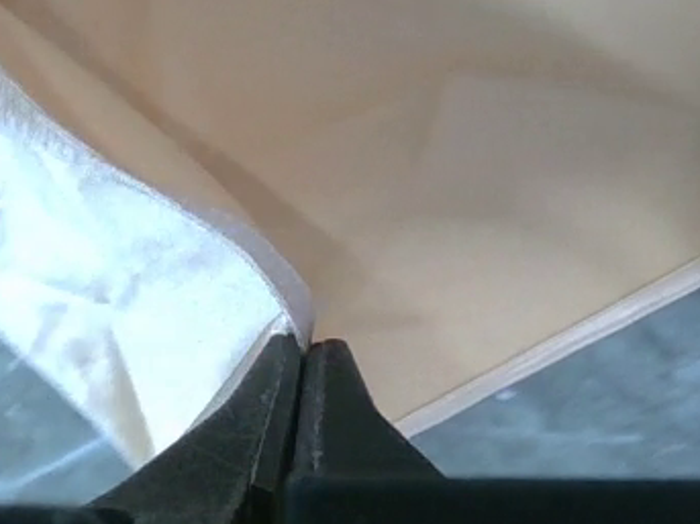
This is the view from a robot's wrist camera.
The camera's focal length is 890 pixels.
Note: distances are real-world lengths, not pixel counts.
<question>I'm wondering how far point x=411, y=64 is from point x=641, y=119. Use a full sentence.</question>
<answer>The distance separating point x=641, y=119 and point x=411, y=64 is roughly 6.4 centimetres.</answer>
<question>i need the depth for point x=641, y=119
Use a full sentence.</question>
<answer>In camera coordinates, point x=641, y=119 has a depth of 23.8 centimetres.</answer>
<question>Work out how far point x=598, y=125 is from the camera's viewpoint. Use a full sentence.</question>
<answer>The picture puts point x=598, y=125 at a depth of 23.9 centimetres.</answer>
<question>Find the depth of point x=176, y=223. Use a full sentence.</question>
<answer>Looking through the camera, point x=176, y=223 is about 24.4 centimetres away.</answer>
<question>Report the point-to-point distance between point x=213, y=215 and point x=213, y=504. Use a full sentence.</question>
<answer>As the crow flies, point x=213, y=215 to point x=213, y=504 is 17.2 centimetres.</answer>
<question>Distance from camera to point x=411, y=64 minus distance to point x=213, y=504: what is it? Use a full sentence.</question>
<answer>From the viewpoint, point x=411, y=64 is farther than point x=213, y=504 by approximately 15.4 centimetres.</answer>
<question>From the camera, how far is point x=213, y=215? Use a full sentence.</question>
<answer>The camera sees point x=213, y=215 at a depth of 24.6 centimetres.</answer>
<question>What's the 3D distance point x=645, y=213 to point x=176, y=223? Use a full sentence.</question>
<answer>The distance from point x=645, y=213 to point x=176, y=223 is 13.2 centimetres.</answer>
